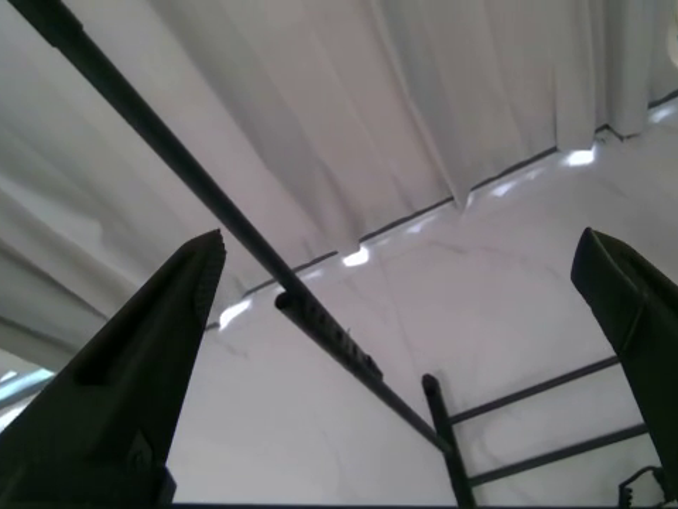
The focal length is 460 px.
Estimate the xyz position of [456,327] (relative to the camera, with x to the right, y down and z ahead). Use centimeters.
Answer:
(32.6, 20.1, 124.5)

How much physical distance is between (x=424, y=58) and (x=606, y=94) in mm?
581

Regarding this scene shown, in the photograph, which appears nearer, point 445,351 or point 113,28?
point 113,28

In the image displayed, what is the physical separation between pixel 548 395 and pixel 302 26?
1022 millimetres

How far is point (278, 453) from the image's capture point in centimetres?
125.6

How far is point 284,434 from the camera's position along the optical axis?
1.281 metres

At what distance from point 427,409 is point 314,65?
0.898m

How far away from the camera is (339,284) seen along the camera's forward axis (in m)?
1.507

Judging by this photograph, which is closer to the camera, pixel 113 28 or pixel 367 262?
pixel 113 28

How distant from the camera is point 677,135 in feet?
4.238

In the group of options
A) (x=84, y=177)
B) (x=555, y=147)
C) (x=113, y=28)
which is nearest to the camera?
(x=113, y=28)

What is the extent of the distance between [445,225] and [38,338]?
51.66 inches

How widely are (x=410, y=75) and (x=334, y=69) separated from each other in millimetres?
197

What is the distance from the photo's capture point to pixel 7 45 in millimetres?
931

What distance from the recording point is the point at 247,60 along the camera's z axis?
1.072m

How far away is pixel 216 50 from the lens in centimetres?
104.0

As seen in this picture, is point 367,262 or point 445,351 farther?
point 367,262

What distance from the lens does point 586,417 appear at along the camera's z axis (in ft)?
3.216

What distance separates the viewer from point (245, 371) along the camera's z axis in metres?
1.466

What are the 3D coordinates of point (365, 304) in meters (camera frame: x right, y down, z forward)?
(0.083, 0.156, 1.421)

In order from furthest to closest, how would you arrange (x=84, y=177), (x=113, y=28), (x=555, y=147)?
(x=555, y=147) > (x=84, y=177) > (x=113, y=28)

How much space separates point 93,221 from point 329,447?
0.860 m

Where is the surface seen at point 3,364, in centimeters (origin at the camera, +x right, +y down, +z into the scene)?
(-123.7, 40.6, 174.1)
